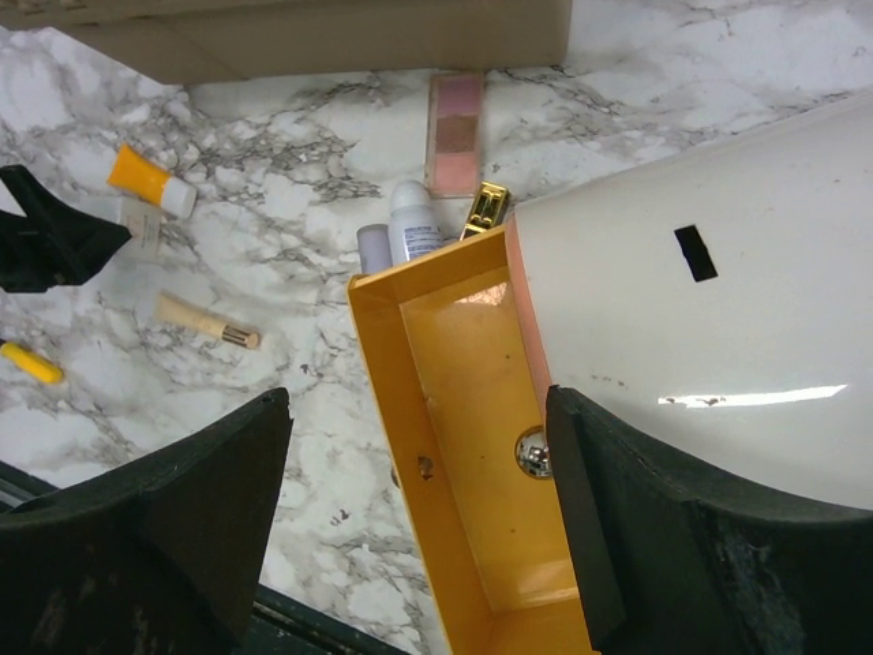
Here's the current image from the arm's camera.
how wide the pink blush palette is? 0.043m
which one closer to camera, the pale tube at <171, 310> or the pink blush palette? the pink blush palette
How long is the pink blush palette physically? 0.105m
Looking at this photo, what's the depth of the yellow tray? 0.349m
